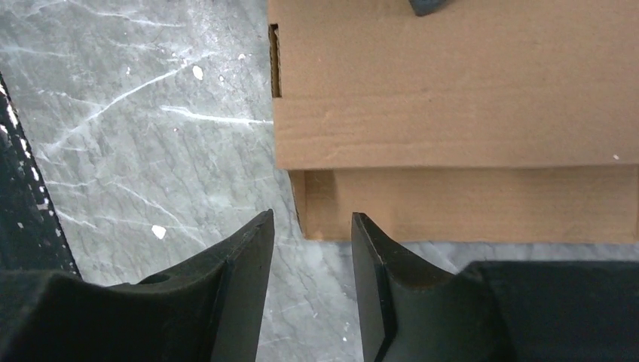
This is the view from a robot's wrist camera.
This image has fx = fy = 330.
Tell me: the point at (548, 138) or the point at (181, 47), which is nearer the camera?
the point at (548, 138)
Judging by depth only, is the point at (287, 75) nearer to the viewer than the point at (153, 157)? Reply YES or NO.
YES
Which is closest to the camera between the point at (426, 110) and the point at (414, 221)?
the point at (426, 110)
Estimate the distance that separates the point at (287, 75) and the point at (153, 157).
0.124 m
What's the distance from my viewpoint to the point at (503, 143)?
0.127 m
